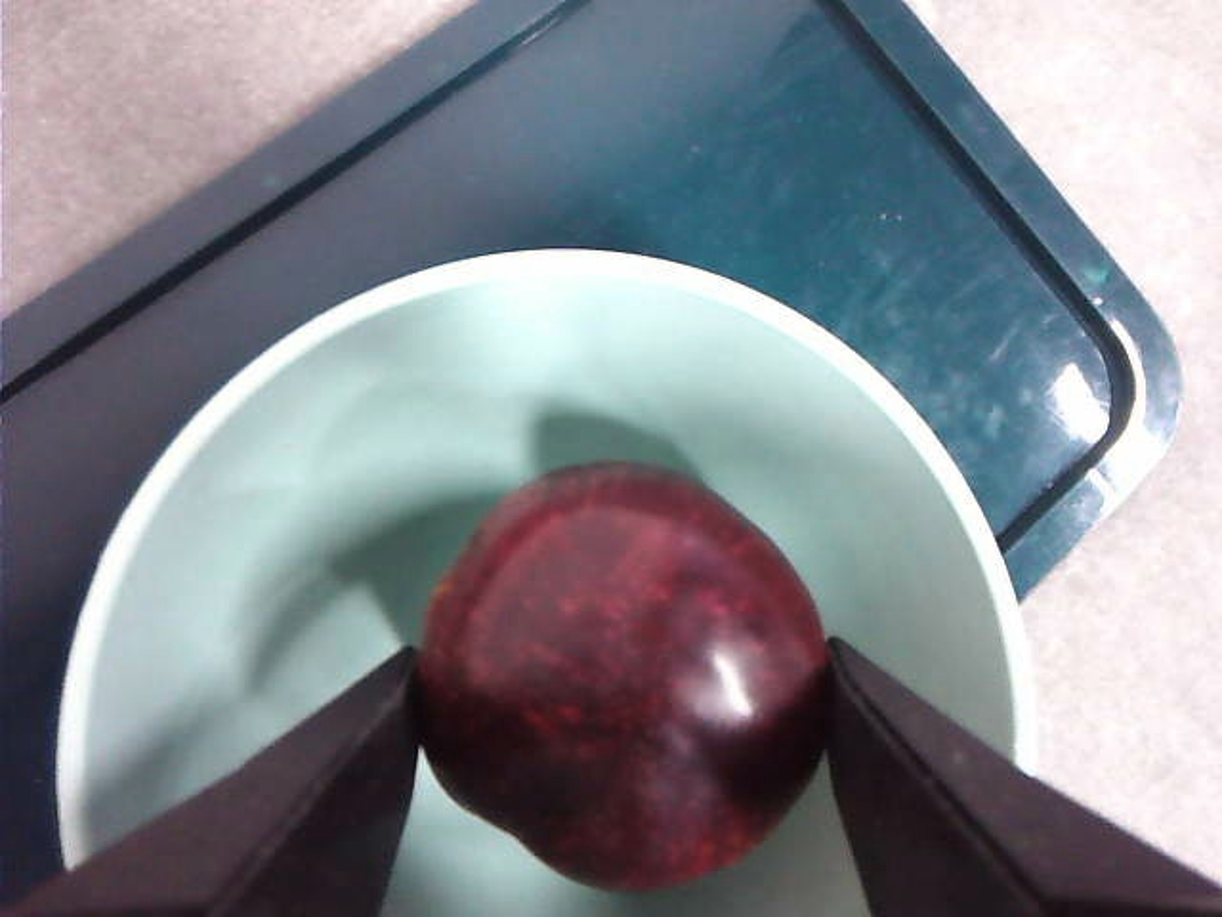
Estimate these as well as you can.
Input: Can you tell whether the dark maroon plum is broader than 3 inches? Yes or no?
Output: No
Input: please estimate depth for the dark maroon plum
(Unit: inches)
Output: ~4.3 inches
